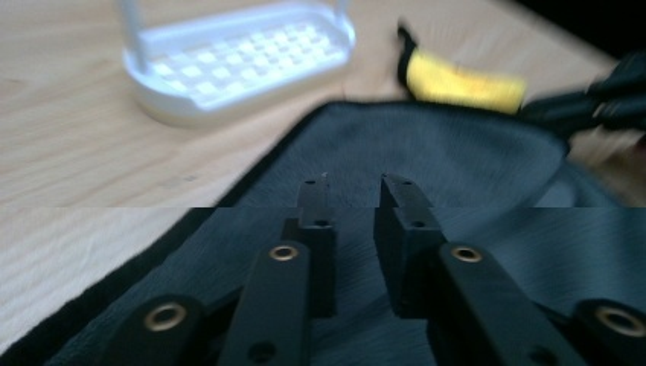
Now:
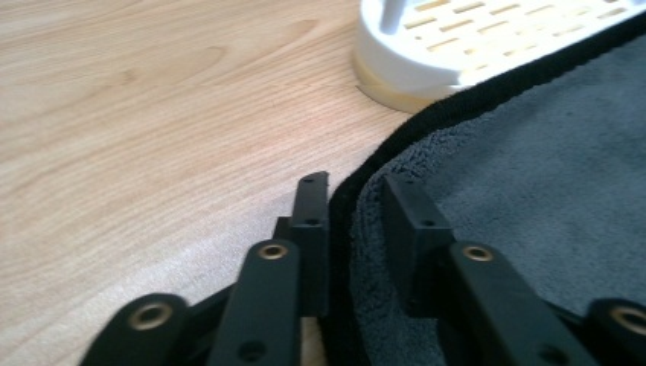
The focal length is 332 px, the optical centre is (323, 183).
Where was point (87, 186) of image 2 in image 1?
out of view
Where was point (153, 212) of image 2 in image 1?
out of view
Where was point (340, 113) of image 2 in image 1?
[123, 129]
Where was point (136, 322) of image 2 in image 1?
on the gripper
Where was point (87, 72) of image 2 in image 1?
out of view
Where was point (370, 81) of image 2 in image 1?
[145, 106]
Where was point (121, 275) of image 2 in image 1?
out of view
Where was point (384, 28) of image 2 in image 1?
[142, 70]
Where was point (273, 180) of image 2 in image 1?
[59, 179]
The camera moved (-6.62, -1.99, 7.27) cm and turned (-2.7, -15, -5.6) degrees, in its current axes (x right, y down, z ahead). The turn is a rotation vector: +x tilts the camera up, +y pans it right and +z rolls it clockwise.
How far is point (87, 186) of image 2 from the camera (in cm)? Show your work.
In image 1: out of view, so can't triangulate
Depth by eye ≈ 11.6 cm
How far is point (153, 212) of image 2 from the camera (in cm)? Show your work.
In image 1: out of view, so can't triangulate
Depth by eye ≈ 11.2 cm
